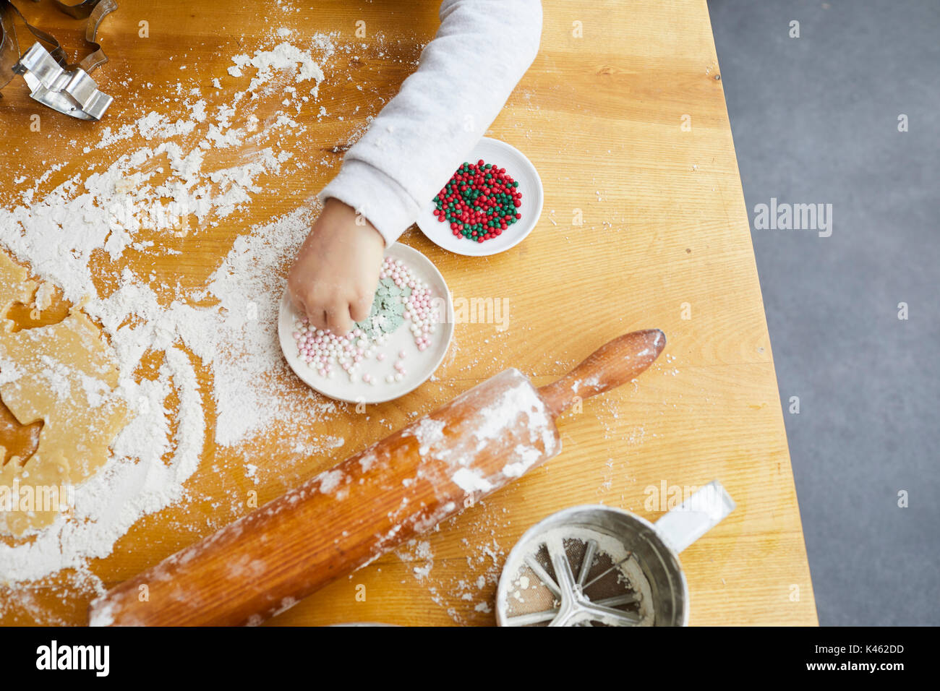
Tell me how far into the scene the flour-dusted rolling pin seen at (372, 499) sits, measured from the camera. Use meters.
0.395m
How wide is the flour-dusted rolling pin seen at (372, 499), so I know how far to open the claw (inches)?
2.3in
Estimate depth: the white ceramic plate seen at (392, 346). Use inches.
18.6in
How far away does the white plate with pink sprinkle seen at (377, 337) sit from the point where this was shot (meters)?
0.471m
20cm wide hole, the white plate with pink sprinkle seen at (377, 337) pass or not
yes
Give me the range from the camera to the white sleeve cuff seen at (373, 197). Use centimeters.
43.3cm
